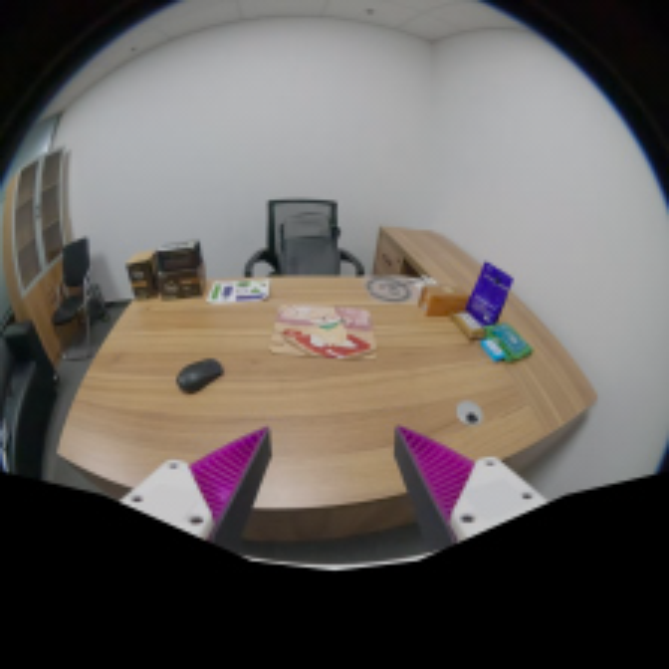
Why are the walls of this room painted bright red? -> The walls are not red; they are white.
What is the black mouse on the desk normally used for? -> Controlling a computer's pointer
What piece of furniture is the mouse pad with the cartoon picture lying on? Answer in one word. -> Desk
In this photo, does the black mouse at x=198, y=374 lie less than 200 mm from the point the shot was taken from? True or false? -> False.
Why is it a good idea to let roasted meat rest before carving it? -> Resting helps the meat hold on to its juices, so less runs out when it is cut.
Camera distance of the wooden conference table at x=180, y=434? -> 392 mm.
